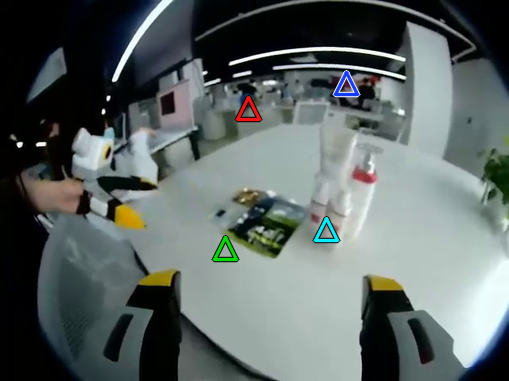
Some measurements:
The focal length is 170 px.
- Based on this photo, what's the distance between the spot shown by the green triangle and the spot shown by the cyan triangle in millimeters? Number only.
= 176
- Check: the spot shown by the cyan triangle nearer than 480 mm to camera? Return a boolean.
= True
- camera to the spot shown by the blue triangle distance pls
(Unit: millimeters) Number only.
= 2947
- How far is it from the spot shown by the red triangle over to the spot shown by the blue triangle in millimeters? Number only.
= 2483
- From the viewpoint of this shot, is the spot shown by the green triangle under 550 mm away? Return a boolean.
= True
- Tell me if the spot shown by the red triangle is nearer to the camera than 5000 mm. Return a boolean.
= True
